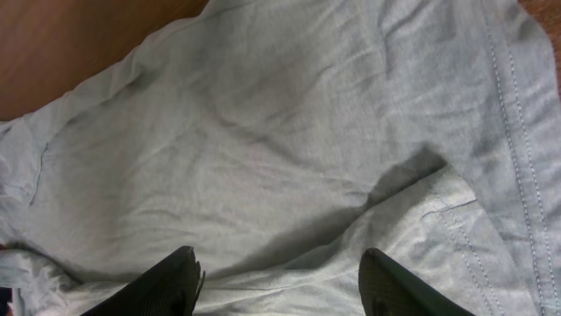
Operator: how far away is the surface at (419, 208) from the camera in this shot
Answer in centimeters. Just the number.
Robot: 16.7
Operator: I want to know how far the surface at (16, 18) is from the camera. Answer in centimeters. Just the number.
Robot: 30.7
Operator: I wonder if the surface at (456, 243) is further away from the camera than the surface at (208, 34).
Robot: No
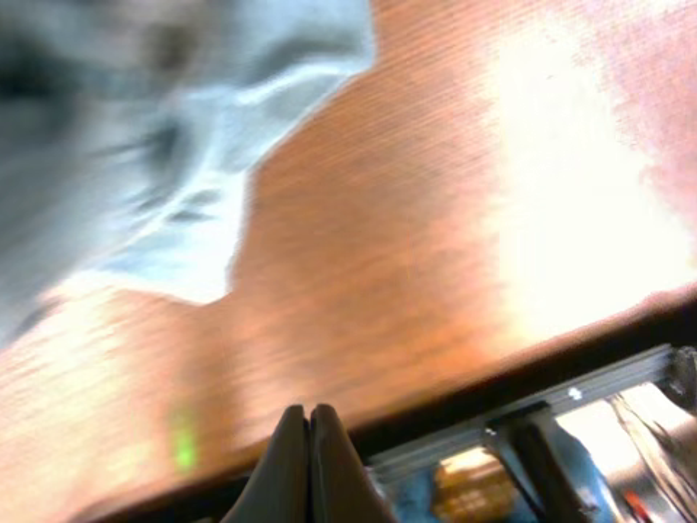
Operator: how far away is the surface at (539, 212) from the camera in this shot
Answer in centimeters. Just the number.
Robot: 20.9
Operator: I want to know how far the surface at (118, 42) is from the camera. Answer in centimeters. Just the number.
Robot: 11.7
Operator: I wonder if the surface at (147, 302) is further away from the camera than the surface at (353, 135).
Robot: Yes
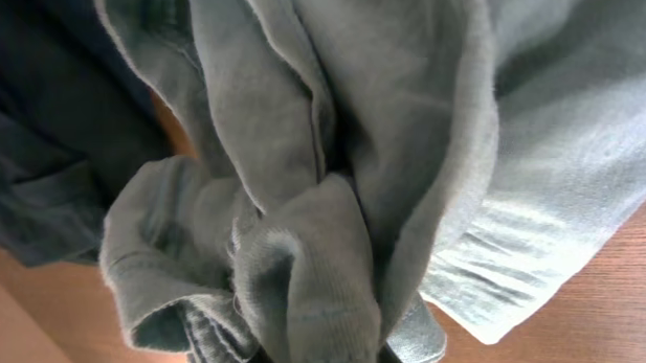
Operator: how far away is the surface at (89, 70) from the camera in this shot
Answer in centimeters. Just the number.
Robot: 19.9
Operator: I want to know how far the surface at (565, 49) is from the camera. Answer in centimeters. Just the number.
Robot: 12.0
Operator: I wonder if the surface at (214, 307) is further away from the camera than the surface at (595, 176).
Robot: No
